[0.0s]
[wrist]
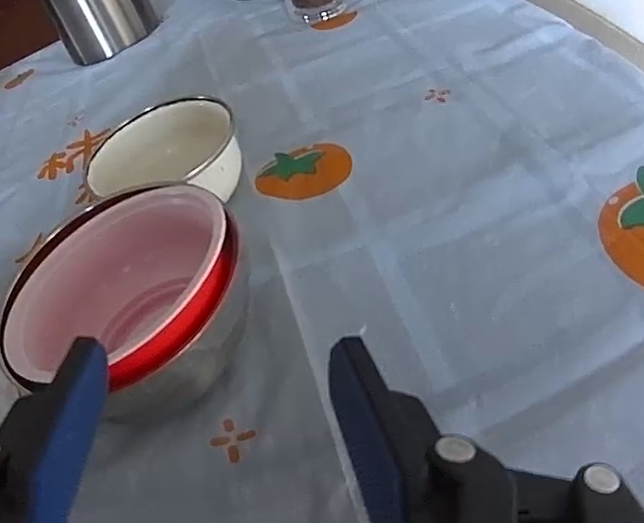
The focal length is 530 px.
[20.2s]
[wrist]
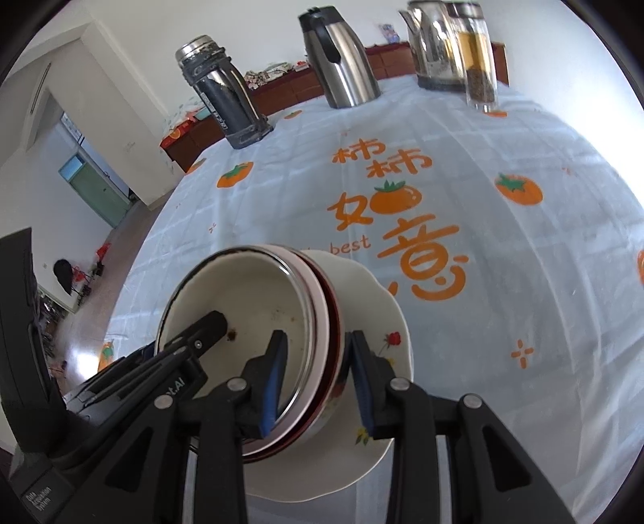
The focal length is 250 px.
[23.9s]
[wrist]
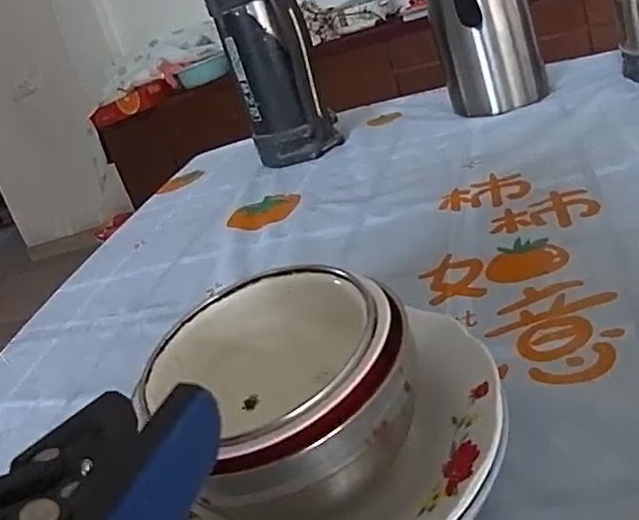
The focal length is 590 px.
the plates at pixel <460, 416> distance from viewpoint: 235 millimeters
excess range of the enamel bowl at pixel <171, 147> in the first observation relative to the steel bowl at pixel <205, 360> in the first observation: 153 millimeters
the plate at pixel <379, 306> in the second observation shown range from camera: 143 millimeters
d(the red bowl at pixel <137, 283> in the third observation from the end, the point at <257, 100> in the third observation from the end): 209 millimeters
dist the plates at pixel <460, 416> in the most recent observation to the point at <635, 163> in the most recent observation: 327 millimeters
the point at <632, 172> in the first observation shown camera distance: 265 millimeters
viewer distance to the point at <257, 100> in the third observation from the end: 408 millimeters
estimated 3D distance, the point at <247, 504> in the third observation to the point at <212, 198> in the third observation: 609 millimeters
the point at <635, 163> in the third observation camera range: 441 millimeters
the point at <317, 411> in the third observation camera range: 192 millimeters
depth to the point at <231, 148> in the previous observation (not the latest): 587 millimeters
